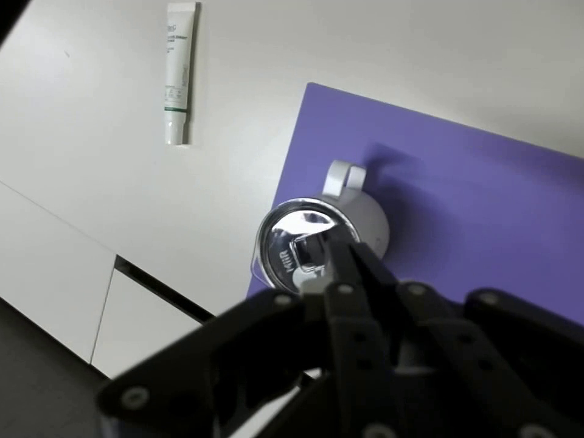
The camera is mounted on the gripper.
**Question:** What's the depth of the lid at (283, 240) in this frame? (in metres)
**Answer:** It's roughly 0.349 metres from the lens.

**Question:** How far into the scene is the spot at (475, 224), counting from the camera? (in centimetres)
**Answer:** About 38.4 centimetres from the camera.

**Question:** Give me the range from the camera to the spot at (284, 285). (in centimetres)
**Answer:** 35.2 centimetres.

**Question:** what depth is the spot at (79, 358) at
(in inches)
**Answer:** Depth: 24.7 inches.

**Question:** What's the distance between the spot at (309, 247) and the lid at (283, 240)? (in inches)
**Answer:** That's roughly 0.9 inches.

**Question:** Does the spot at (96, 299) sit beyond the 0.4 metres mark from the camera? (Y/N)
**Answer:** Y.

